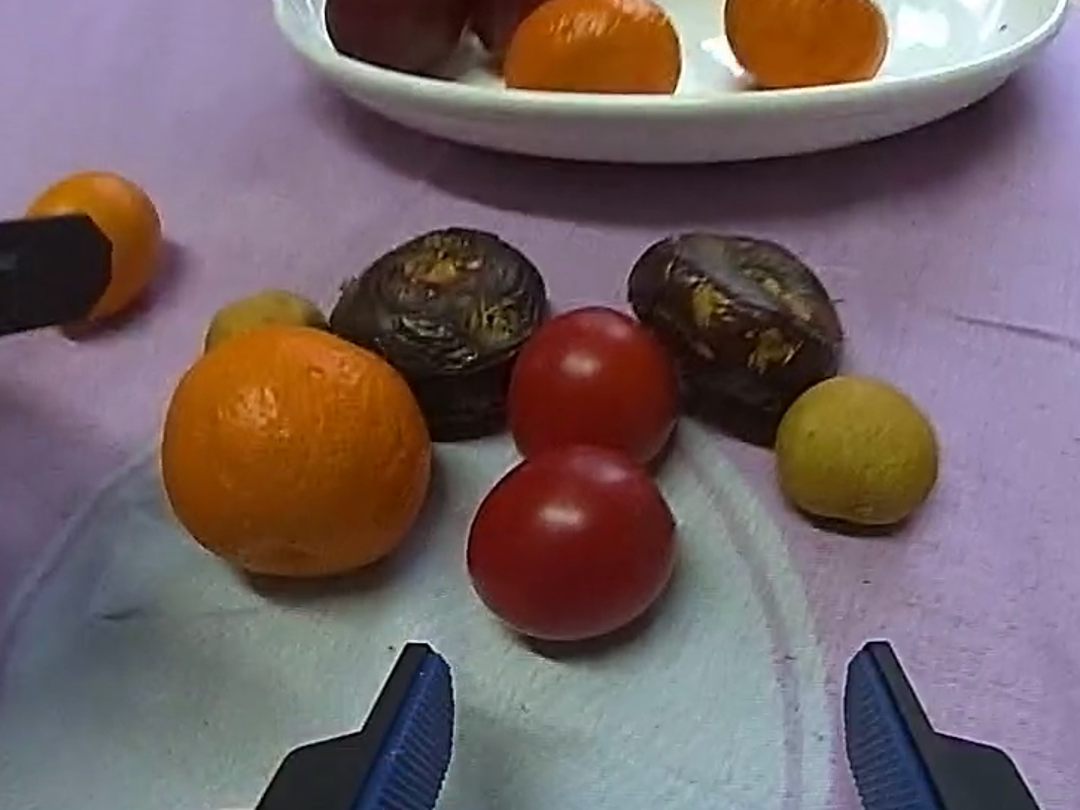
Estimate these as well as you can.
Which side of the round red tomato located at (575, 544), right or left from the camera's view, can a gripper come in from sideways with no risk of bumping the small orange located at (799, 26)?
left
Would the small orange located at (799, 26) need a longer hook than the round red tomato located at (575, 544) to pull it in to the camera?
yes
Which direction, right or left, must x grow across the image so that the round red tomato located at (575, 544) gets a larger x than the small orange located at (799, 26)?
left
